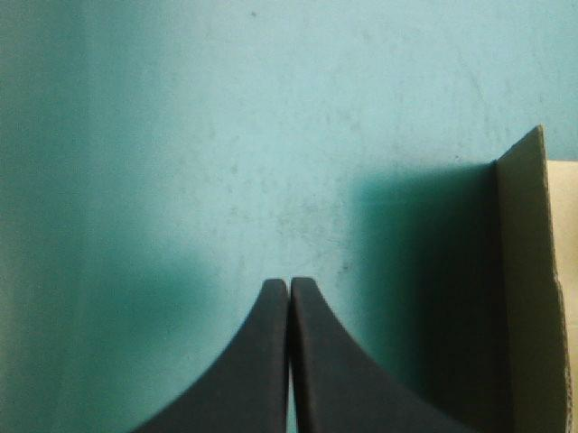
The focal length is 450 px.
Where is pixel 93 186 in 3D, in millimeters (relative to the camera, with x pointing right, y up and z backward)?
(-86, 4, -202)

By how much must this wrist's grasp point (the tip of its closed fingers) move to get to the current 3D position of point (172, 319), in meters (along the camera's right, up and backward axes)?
(-0.053, -0.026, -0.086)

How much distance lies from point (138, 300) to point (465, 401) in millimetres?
185

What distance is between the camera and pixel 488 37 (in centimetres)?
28.9

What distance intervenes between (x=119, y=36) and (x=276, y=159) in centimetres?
9.5

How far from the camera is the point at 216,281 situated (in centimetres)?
21.4

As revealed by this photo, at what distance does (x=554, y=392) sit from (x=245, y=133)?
0.597 feet

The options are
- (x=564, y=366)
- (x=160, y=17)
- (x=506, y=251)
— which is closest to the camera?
(x=564, y=366)

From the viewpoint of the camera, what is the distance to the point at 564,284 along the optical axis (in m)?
0.284

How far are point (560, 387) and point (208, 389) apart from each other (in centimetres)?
17.7

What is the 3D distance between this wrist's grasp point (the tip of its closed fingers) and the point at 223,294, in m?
0.101

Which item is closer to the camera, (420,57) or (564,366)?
(564,366)

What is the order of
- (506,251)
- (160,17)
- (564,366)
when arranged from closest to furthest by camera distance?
(564,366), (160,17), (506,251)

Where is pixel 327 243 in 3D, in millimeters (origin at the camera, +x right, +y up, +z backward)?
(22, -26, -235)

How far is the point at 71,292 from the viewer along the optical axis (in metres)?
0.194

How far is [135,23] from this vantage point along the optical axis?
0.217 meters

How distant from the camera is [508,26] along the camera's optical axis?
0.296 m

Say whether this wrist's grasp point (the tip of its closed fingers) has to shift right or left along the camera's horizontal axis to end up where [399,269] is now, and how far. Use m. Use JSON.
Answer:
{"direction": "right", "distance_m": 0.061}

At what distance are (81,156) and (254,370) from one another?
16.0 centimetres

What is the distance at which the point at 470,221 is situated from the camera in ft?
0.875

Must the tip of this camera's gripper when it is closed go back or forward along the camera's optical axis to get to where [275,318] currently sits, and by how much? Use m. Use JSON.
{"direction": "back", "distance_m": 0.026}

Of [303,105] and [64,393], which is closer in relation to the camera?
[64,393]

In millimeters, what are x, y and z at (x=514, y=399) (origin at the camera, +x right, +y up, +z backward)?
(131, -117, -258)

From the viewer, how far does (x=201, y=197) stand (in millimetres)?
217

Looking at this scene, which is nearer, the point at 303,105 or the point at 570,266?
the point at 303,105

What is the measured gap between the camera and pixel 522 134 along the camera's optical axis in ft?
0.944

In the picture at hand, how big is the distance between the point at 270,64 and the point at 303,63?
0.019 m
